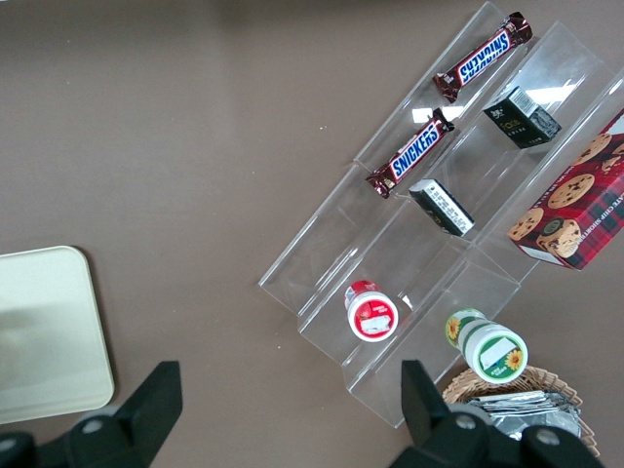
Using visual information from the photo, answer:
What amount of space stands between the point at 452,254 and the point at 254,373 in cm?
35.6

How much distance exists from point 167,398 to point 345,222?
47.7cm

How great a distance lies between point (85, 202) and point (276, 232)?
285mm

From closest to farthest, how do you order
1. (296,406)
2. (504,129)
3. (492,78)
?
(504,129), (492,78), (296,406)

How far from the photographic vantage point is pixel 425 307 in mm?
496

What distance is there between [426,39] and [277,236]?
368mm

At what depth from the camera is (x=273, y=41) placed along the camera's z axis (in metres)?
0.57

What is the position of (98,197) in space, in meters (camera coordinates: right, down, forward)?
(-0.325, -0.050, 0.577)

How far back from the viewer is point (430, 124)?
19.46 inches

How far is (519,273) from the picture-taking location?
0.50m

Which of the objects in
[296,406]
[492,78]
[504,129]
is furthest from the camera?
[296,406]

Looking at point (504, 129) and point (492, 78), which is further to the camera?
point (492, 78)

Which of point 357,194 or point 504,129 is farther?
point 357,194

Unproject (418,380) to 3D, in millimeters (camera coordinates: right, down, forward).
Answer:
(32, 47, 122)

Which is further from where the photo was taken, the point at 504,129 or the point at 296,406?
the point at 296,406

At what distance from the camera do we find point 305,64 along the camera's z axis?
573 mm

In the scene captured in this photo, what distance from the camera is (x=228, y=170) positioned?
22.90 inches

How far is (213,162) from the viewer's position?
22.84 inches

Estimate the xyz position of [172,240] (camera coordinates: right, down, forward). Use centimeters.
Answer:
(-22.1, 1.4, 58.7)

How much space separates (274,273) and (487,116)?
365 millimetres

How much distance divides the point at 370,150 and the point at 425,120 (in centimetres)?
9.0

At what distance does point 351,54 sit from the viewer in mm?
574

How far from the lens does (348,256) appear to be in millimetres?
591
